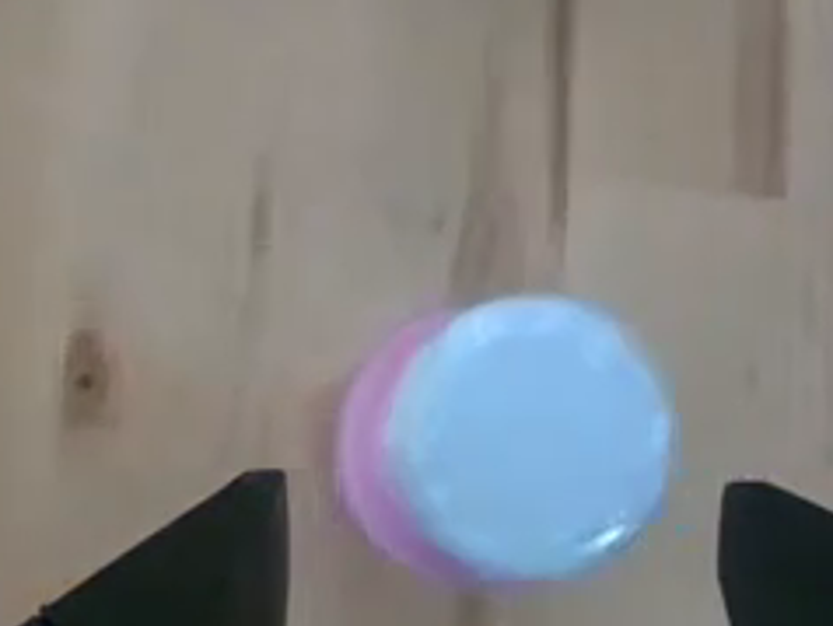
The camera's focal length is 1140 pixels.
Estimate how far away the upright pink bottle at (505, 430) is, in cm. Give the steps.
Actual span ≈ 2.6 cm
Edges: (505, 299), (505, 578)
Span in the image = 578 − 299 = 279 px
Distance = focal length × actual span / span in the image = 1140 × 2.6 / 279 = 10.6 cm
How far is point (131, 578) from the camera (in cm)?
8.2
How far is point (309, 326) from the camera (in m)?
0.201
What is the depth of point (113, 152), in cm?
20.0
